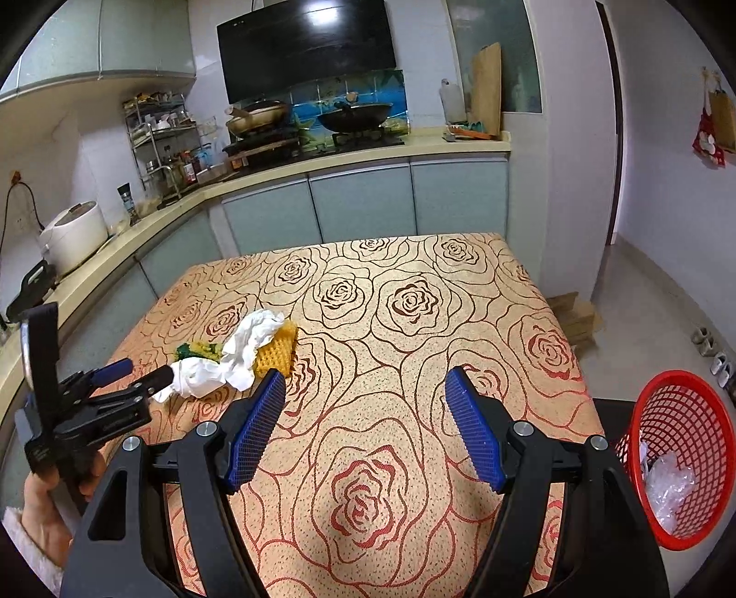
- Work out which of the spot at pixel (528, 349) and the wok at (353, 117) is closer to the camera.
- The closer one is the spot at pixel (528, 349).
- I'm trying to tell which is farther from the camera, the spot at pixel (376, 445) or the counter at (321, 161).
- It would be the counter at (321, 161).
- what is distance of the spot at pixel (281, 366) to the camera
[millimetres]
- The camera is 258 mm from the spot at pixel (281, 366).
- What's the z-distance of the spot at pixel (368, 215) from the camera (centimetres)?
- 99.8 cm.
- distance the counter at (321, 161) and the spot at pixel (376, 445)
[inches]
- Roughly 36.2 in in a straight line.
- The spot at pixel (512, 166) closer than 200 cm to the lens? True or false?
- true
